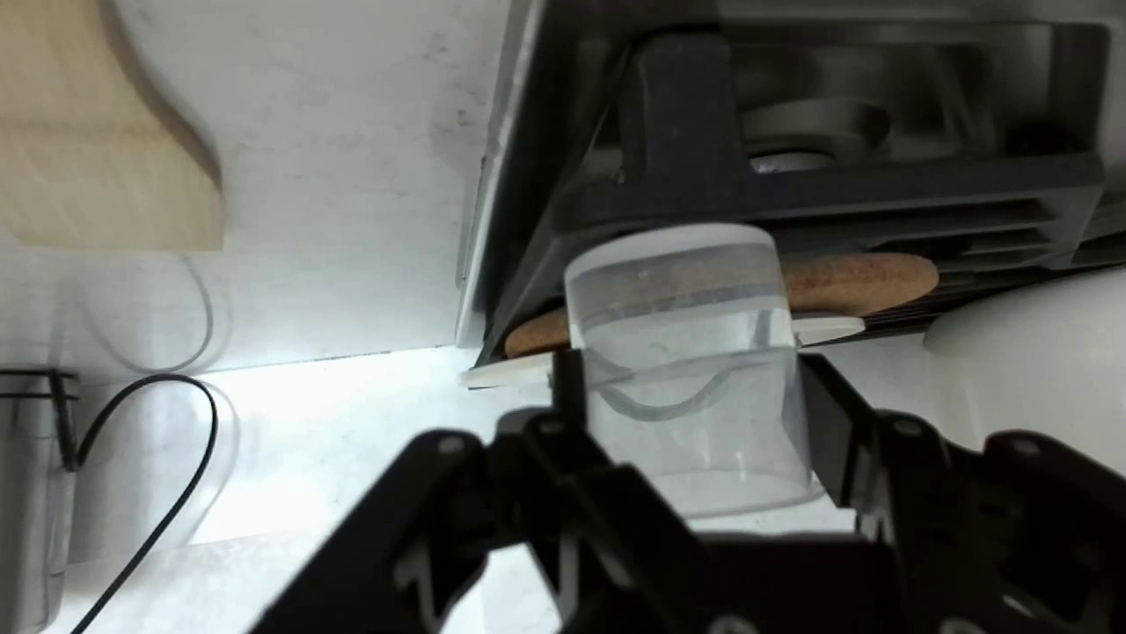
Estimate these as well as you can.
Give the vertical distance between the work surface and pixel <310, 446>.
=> 8.0 cm.
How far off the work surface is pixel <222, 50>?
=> 0.0 cm.
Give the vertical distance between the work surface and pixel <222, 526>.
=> 13.9 cm.
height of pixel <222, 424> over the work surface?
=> 4.9 cm.
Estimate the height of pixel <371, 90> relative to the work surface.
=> 0.0 cm.
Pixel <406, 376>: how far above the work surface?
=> 2.4 cm.
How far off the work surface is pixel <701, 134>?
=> 3.4 cm.
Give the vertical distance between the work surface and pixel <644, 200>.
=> 4.7 cm.
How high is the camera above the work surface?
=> 9.3 cm.
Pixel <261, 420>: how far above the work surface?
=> 4.9 cm.
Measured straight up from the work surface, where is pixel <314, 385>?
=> 2.2 cm.
